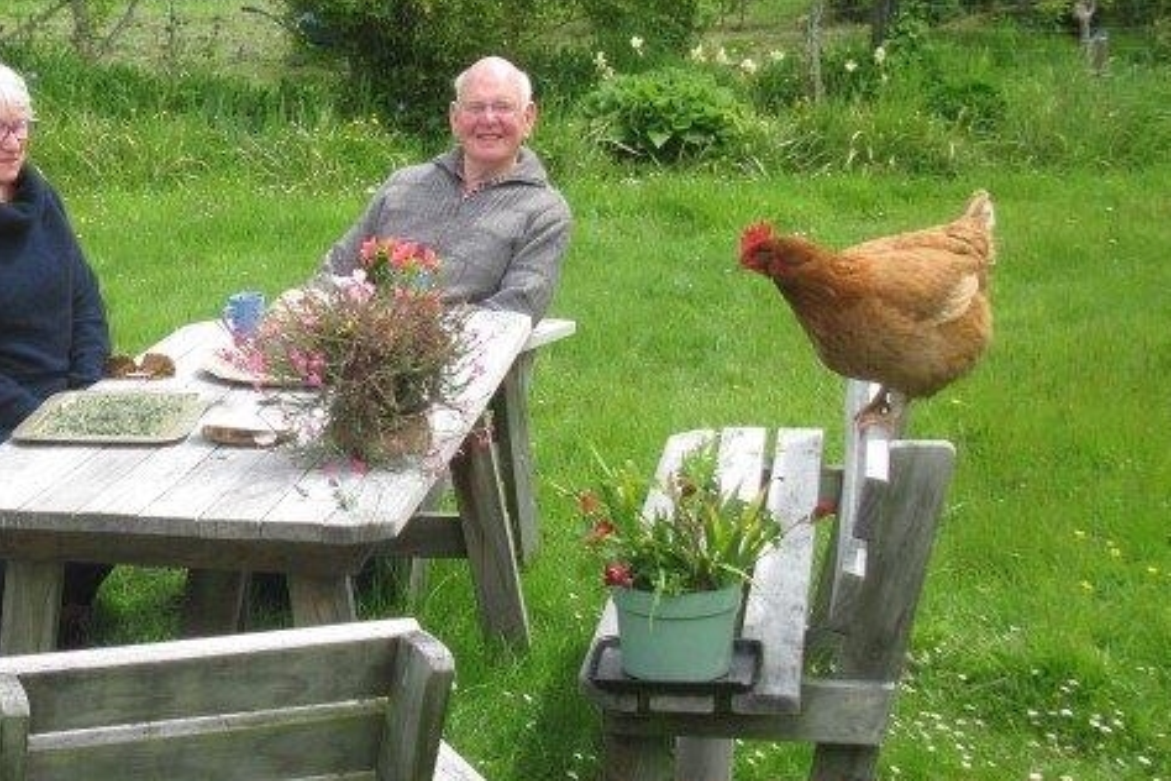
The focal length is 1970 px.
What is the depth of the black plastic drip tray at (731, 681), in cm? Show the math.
Edge pixels: (592, 664), (760, 665)
True size ≈ 32.4 cm
Apparent size = √((760 - 592)² + (665 - 664)²) = 168 px
Distance = focal length · true size / apparent size = 1970 · 32.4 / 168 = 379.9 cm
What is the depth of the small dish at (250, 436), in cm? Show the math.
Edge pixels: (200, 431), (289, 439)
True size ≈ 19.6 cm
Apparent size = √((289 - 200)² + (439 - 431)²) = 89 px
Distance = focal length · true size / apparent size = 1970 · 19.6 / 89 = 433.8 cm
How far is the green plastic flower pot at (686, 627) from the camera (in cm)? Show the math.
Edge pixels: (611, 600), (744, 600)
True size ≈ 24.8 cm
Apparent size = 744 - 611 = 133 px
Distance = focal length · true size / apparent size = 1970 · 24.8 / 133 = 367.3 cm
